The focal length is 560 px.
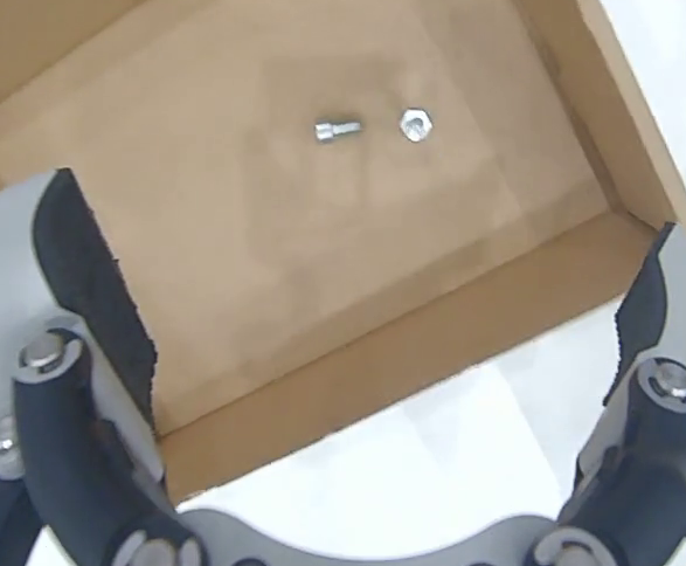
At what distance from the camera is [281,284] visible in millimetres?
300

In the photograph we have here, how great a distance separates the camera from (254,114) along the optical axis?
0.884 feet

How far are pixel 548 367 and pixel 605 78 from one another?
16.3 centimetres

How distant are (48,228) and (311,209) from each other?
0.621 ft

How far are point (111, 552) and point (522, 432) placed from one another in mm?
284

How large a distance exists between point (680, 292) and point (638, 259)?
0.455ft

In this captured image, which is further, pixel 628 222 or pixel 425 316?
pixel 425 316

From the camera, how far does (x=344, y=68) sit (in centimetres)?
25.6

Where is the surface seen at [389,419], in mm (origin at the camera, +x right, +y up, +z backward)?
(26, -75, -325)

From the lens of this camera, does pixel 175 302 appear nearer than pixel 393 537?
Yes

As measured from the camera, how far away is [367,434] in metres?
0.330

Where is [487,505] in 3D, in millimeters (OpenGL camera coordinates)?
(84, -128, -340)

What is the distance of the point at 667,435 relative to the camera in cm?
8.0

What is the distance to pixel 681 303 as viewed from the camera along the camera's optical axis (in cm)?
9.9

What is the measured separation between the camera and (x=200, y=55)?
26.2cm

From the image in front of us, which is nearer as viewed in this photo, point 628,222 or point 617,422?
point 617,422

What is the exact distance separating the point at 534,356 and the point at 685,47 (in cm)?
17.0

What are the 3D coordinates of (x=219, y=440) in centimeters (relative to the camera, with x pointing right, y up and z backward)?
(-6.4, -8.1, -30.6)

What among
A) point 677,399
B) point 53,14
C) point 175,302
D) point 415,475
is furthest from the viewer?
point 415,475

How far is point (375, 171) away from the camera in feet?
0.895

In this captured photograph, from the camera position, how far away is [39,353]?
8.7cm

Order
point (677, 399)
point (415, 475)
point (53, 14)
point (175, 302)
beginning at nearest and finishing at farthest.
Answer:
1. point (677, 399)
2. point (53, 14)
3. point (175, 302)
4. point (415, 475)

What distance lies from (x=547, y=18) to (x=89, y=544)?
0.764 ft
